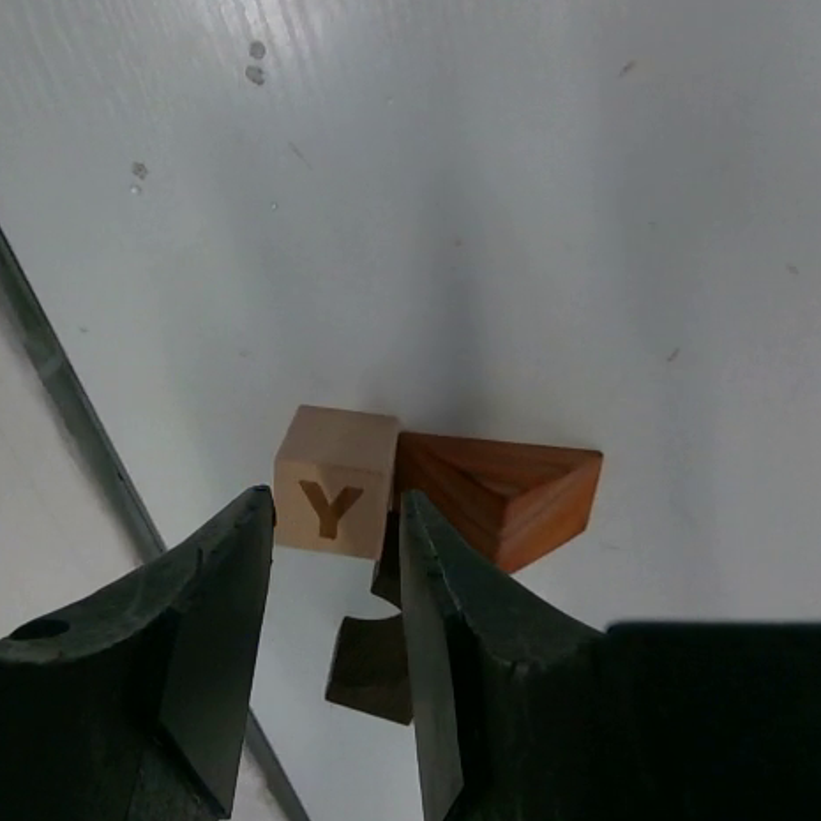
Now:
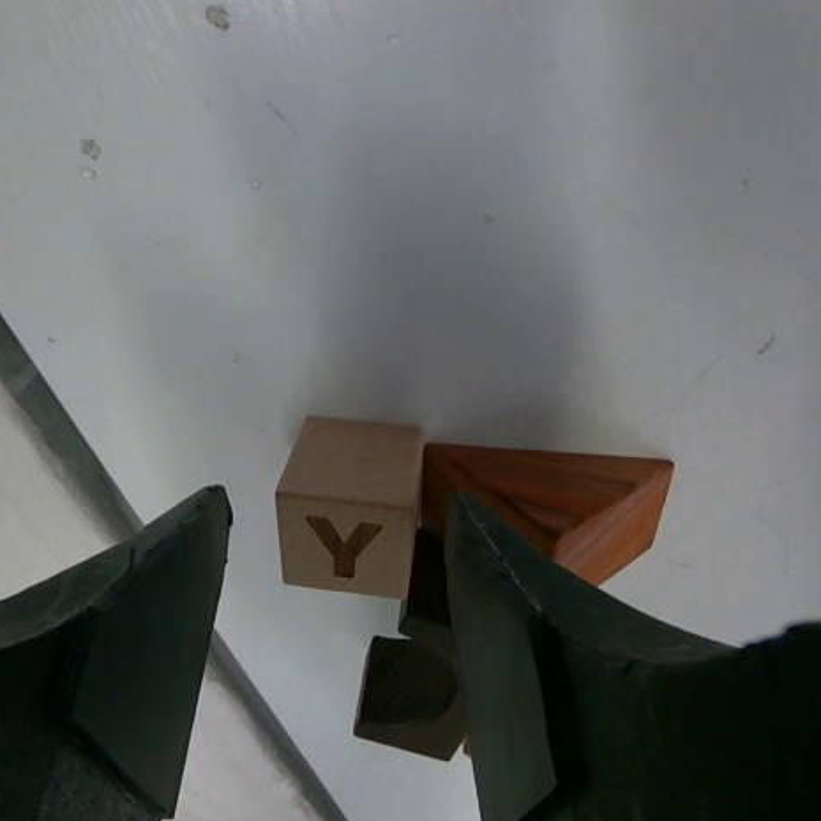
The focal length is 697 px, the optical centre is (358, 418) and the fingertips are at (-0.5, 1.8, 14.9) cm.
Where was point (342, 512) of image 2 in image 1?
[330, 476]
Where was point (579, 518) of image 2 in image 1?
[526, 488]
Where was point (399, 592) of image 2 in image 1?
[374, 553]
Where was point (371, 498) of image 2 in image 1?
[355, 465]
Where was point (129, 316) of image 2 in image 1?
[155, 312]
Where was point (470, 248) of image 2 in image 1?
[442, 266]
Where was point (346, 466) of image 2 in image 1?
[334, 443]
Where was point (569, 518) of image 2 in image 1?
[517, 488]
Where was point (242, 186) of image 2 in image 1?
[262, 207]
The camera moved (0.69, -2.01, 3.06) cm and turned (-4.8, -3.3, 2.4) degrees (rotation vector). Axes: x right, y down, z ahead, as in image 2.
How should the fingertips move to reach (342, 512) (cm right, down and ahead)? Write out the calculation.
Match in image 1: (330, 476)
Lens distortion: small
With the camera's turn undone = (330, 476) rotated by (4.8, 3.3, -2.4) degrees = (371, 418)
Disparity in y = 418 − 512 = -94 px
Pixels from centre = 418 − 418 = 0 px
Depth = (focal length × move down − pixels from centre × move ahead) / disparity = (697 × (-2.01) − 0 × 3.06) / (-94) = (-1400.97 − 0) / (-94) = -1400.97 / (-94) = 14.9 cm
Right of the camera = (x − centre x) × depth / focal length = (342 − 358) × 14.9 / 697 = -0.3 cm
Down from the camera = (y − centre y) × depth / focal length = (512 − 418) × 14.9 / 697 = 2.0 cm
Offset = (right, down, depth) − fingertips = (-0.3, 2.0, 14.9) − (-0.5, 1.8, 14.9) = (0.2, 0.2, 0.0) cm
Between the fingers? yes
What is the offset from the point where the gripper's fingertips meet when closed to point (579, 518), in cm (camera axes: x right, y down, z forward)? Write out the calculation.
Match in image 1: (526, 488)
Lens distortion: small
With the camera's turn undone = (526, 488) rotated by (4.8, 3.3, -2.4) degrees = (570, 422)
Disparity in y = 422 − 518 = -96 px
Pixels from centre = 422 − 418 = 4 px
Depth = (focal length × move down − pixels from centre × move ahead) / disparity = (697 × (-2.01) − 4 × 3.06) / (-96) = (-1400.97 − 12.24) / (-96) = -1413.21 / (-96) = 14.7 cm
Right of the camera = (x − centre x) × depth / focal length = (579 − 358) × 14.7 / 697 = 4.7 cm
Down from the camera = (y − centre y) × depth / focal length = (518 − 418) × 14.7 / 697 = 2.1 cm
Offset = (right, down, depth) − fingertips = (4.7, 2.1, 14.7) − (-0.5, 1.8, 14.9) = (5.2, 0.3, -0.2) cm
Between the fingers? no
